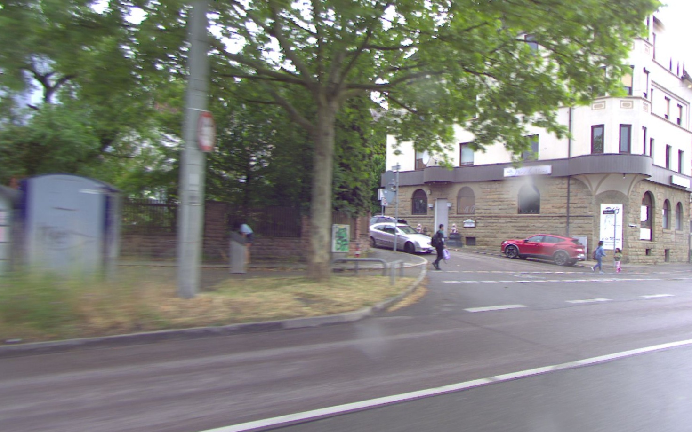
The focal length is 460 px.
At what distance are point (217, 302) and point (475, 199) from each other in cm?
2658

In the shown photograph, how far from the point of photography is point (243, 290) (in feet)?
28.1

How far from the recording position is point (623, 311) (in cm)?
854

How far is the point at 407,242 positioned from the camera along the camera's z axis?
23068 mm

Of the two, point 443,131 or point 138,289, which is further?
point 443,131

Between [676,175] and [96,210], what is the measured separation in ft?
113

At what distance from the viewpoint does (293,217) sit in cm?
1669

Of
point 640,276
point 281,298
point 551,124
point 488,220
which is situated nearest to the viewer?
point 281,298

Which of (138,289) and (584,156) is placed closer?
(138,289)

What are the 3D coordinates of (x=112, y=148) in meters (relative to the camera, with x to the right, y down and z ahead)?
(-9.01, -2.52, 18.90)

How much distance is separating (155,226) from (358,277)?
7942 mm

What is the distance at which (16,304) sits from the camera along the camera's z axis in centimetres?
579

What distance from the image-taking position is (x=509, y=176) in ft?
96.7

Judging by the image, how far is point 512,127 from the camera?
37.4 ft

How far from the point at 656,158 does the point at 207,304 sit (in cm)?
3159

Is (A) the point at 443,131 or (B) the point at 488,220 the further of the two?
(B) the point at 488,220

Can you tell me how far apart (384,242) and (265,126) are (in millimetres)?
10747

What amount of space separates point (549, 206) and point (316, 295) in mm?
23839

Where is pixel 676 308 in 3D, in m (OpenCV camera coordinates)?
(6.79, 1.83, 8.96)

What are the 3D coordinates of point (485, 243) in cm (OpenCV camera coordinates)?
(937, 177, 3036)

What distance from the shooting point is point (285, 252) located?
1645 centimetres

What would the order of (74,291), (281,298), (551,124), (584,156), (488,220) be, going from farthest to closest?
(488,220), (584,156), (551,124), (281,298), (74,291)

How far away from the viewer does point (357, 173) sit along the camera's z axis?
15.5 metres
